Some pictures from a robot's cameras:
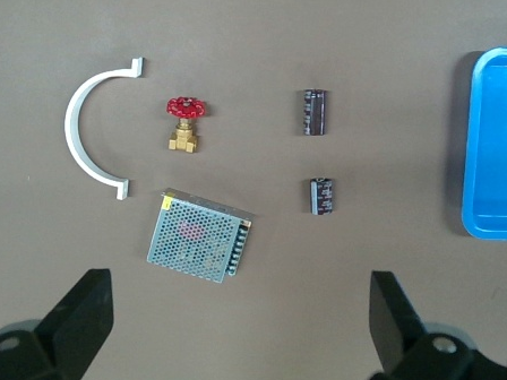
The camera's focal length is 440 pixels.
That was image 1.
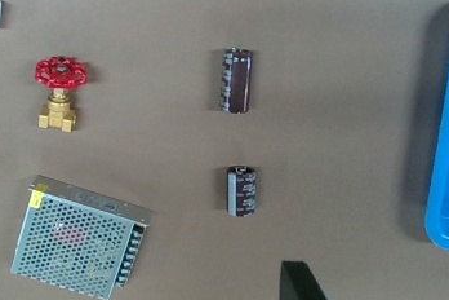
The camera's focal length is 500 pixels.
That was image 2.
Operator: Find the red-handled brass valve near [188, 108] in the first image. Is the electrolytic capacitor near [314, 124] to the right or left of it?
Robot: right
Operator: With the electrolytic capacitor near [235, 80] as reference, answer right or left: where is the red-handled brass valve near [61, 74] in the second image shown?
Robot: left
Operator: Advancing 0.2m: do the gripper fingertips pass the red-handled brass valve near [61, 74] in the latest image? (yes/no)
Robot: No
